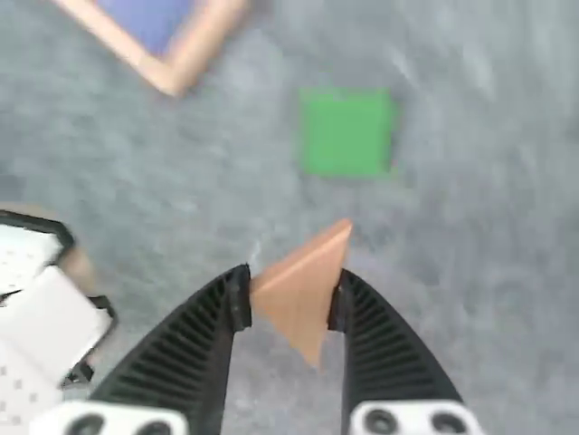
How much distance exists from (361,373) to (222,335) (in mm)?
35

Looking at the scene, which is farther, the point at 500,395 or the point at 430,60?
the point at 500,395

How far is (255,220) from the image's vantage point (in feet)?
0.715

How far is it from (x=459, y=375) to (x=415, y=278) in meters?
0.087

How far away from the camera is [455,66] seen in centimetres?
17.8

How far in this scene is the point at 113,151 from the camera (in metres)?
0.202

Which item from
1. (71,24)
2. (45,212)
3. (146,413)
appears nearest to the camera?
(146,413)

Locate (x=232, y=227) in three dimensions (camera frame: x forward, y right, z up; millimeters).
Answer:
(220, -29, -7)

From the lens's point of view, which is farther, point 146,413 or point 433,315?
point 433,315

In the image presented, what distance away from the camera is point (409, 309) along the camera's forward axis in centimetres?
24.5

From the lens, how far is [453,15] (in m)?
0.168

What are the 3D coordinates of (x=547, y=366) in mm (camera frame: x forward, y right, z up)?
(262, 168, -97)

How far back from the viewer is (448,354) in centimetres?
26.1

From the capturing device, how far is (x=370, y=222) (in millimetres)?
217

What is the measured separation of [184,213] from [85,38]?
9.1cm

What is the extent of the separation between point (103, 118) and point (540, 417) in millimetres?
335

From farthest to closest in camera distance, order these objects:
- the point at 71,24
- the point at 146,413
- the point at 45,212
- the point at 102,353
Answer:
1. the point at 102,353
2. the point at 45,212
3. the point at 71,24
4. the point at 146,413

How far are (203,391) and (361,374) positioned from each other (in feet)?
0.108

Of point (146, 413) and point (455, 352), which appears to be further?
point (455, 352)

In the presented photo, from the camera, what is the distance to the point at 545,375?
266 mm

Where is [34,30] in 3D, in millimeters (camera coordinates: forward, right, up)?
(177, -108, 79)

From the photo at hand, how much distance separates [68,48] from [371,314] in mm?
169

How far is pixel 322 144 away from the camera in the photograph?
19.4 cm
